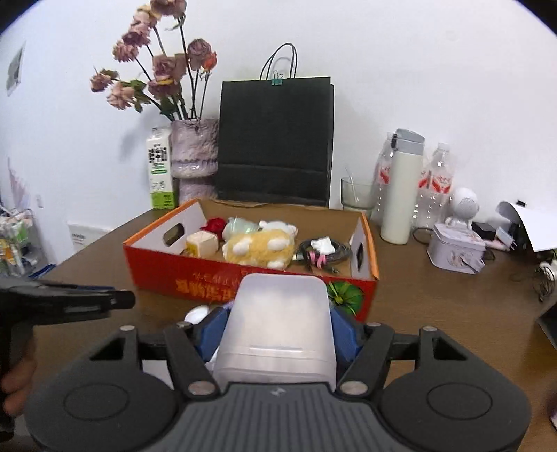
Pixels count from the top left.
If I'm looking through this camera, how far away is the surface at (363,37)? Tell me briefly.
About 0.424 m from the camera.

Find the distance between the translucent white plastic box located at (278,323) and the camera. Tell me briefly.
Around 0.105 m.

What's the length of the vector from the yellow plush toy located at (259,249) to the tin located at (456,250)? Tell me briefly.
I'd say 0.342 m.

